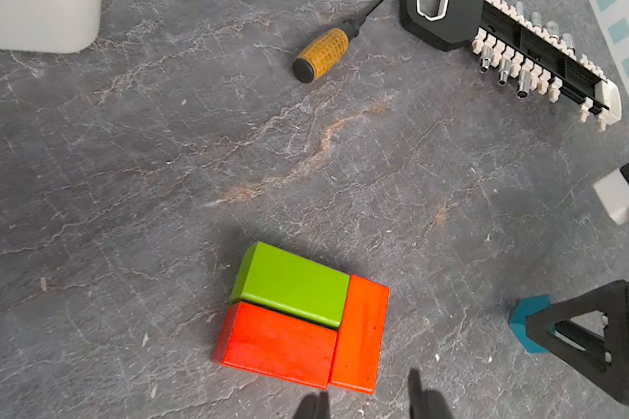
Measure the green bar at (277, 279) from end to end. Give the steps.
True size ≈ 6.3 cm
Endpoints: (239, 270), (345, 297)
Size in pixels = sqrt((345 - 239)^2 + (297 - 270)^2) = 109 px
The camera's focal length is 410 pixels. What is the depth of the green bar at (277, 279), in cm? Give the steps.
Depth = focal length * true size / size in pixels = 410 * 6.3 / 109 = 23.7 cm
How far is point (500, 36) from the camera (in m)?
0.445
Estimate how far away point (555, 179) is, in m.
0.445
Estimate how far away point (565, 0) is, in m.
0.590
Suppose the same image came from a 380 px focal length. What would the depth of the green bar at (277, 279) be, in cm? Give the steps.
Depth = focal length * true size / size in pixels = 380 * 6.3 / 109 = 22.0 cm
